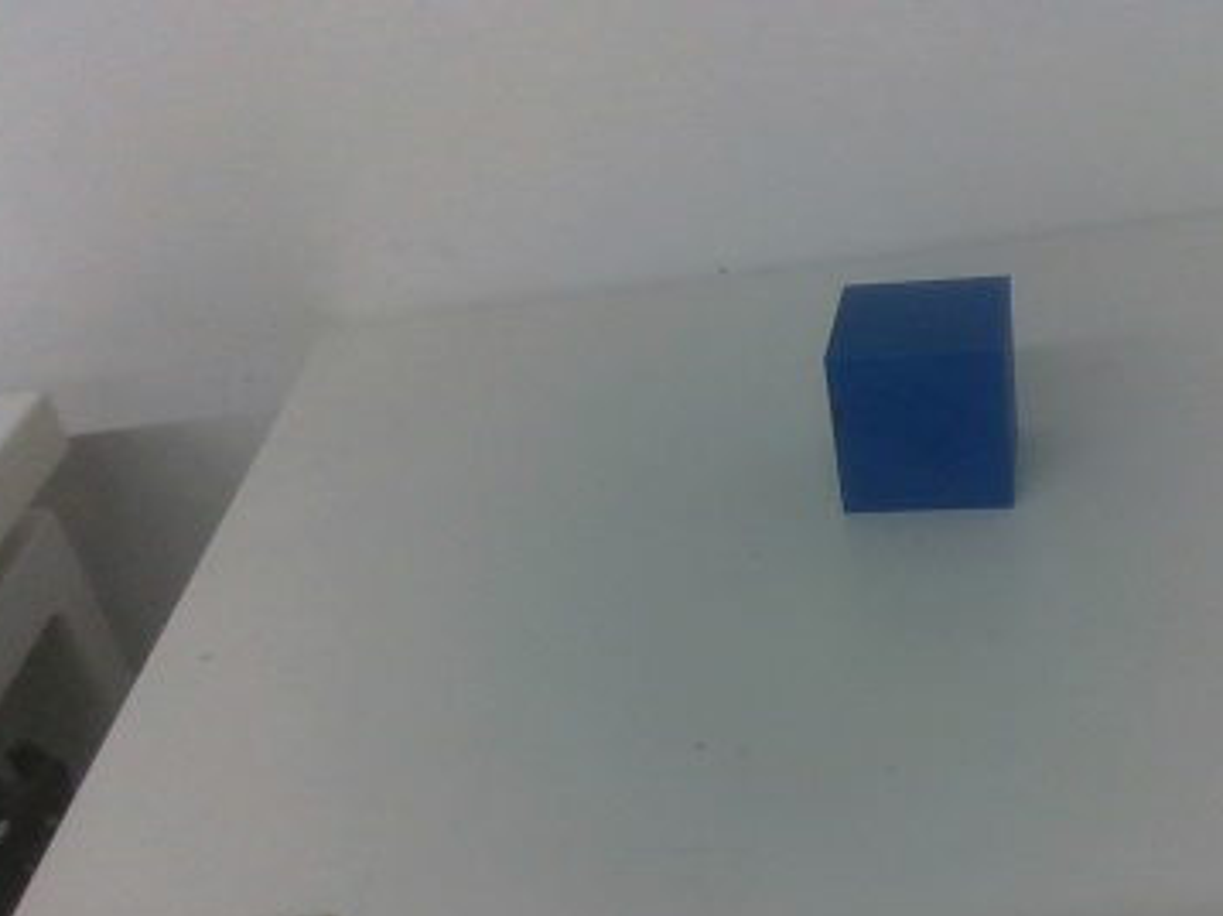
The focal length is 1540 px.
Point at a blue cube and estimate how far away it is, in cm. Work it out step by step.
Position in the image: (924, 391)
Edges: (915, 280), (925, 512)
Size in the image = sqrt((925 - 915)**2 + (512 - 280)**2) = 232 px
Actual size ~ 6.6 cm
Distance from the camera = focal length * actual size / size in the image = 1540 * 6.6 / 232 = 43.8 cm
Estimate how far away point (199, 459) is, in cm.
64.9
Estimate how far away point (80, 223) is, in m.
0.594
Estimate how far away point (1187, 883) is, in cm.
30.9
